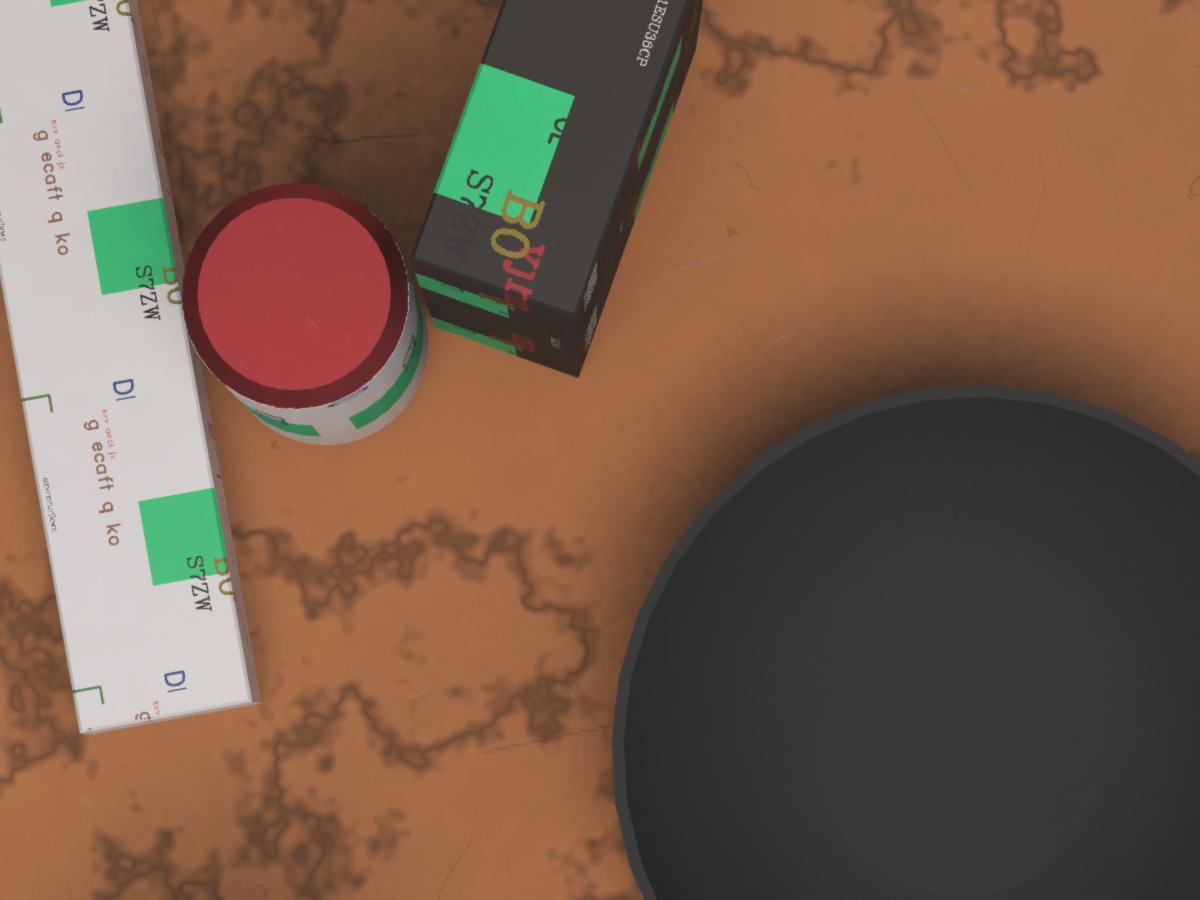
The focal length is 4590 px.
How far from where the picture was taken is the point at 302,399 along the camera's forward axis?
1069mm

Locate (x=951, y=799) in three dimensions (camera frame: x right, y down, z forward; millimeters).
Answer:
(91, 91, 1191)

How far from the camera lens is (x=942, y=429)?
1.158m

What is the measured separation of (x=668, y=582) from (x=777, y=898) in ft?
0.312

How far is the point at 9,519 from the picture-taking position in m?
1.199

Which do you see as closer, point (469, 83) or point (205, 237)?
point (205, 237)

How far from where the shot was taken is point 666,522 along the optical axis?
1199mm

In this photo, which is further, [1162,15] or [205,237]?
[1162,15]

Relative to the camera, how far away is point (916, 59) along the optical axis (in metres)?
1.208

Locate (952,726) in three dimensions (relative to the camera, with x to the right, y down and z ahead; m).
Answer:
(0.091, 0.072, 1.192)

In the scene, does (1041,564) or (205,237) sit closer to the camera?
(205,237)

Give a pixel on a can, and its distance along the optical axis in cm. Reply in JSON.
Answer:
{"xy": [306, 313], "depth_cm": 106.8}

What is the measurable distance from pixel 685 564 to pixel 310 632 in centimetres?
11.2

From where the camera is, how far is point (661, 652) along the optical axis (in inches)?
45.40

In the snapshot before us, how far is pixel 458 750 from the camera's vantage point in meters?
1.195

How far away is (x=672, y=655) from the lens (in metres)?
1.159

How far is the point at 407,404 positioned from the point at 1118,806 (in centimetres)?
21.2

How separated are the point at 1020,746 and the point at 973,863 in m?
0.033
